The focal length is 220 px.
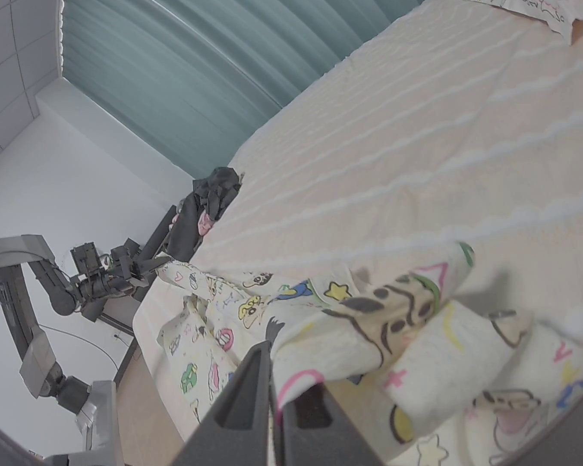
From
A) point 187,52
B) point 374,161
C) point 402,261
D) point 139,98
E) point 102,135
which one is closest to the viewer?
point 402,261

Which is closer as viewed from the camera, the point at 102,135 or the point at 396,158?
the point at 396,158

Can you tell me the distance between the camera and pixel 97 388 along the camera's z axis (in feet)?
1.124

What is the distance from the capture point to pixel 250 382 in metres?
0.061

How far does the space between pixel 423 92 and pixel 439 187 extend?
0.709 ft

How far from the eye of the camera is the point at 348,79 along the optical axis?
63.6cm

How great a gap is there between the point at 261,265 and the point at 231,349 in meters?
0.135

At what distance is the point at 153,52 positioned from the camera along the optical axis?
1296 millimetres

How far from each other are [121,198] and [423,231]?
285.8 centimetres

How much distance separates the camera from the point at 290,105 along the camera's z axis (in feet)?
3.817

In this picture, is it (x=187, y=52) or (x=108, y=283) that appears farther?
(x=187, y=52)

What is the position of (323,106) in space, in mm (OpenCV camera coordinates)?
(108, -399, 647)

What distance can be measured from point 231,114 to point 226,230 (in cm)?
151.6

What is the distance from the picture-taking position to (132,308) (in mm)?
2118

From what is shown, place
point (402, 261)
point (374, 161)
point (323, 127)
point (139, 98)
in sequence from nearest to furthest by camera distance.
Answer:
1. point (402, 261)
2. point (374, 161)
3. point (323, 127)
4. point (139, 98)

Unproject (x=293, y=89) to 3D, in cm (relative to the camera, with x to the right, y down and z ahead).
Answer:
(3.3, -100.8, 140.9)

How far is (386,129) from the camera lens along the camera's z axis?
31.3 centimetres

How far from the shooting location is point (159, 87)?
5.188 feet

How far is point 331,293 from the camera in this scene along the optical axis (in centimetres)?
17.8

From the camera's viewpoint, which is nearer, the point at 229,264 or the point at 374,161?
the point at 374,161

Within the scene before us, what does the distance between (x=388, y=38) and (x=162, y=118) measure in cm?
214.4

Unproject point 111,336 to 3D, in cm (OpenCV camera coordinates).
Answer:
(-203.1, 122.5, 194.3)

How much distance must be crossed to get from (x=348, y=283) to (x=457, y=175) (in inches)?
5.66
